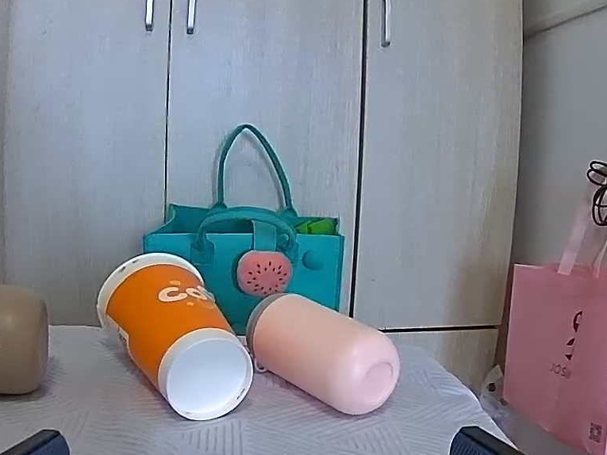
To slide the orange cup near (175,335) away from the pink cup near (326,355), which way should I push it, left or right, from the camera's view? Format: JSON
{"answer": "left"}
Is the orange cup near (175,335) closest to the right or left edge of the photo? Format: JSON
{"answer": "left"}
